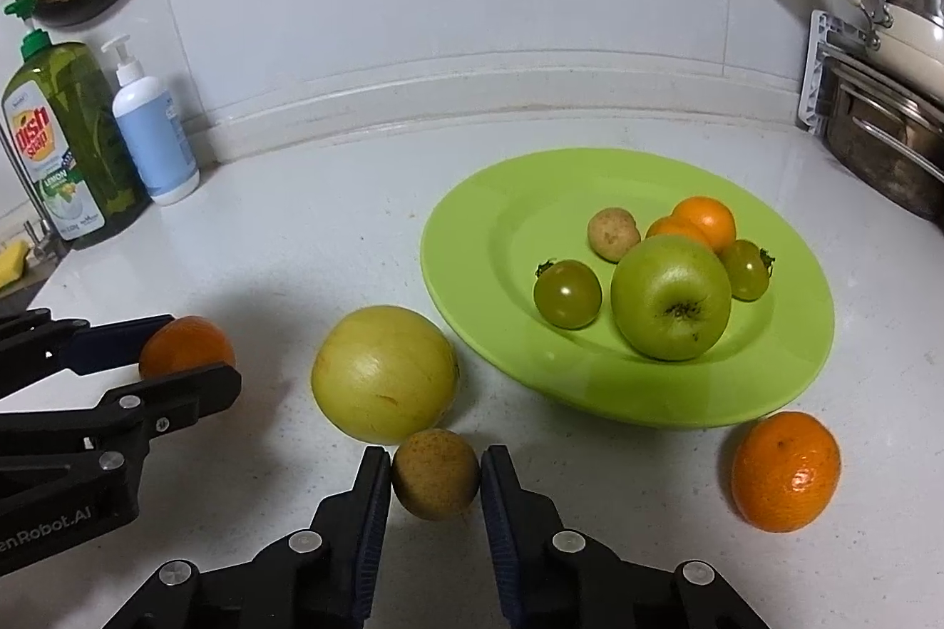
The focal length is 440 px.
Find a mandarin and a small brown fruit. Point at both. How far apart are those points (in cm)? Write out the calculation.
Mandarin: at (786, 471), depth ≈ 9.7 cm
Small brown fruit: at (436, 474), depth ≈ 11.2 cm
Gap across the image ≈ 10.6 cm
Depth gap = 11.2 − 9.7 = 1.5 cm
Straight-line distance = √(gap across the image² + depth gap²) = √(10.6² + 1.5²) = 10.7 cm
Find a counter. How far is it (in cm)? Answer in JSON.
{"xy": [286, 249], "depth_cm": 26.8}
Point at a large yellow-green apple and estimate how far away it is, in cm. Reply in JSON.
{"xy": [384, 372], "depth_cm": 13.4}
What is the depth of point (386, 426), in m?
0.138
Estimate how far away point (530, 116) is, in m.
0.384
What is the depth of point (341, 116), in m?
0.397
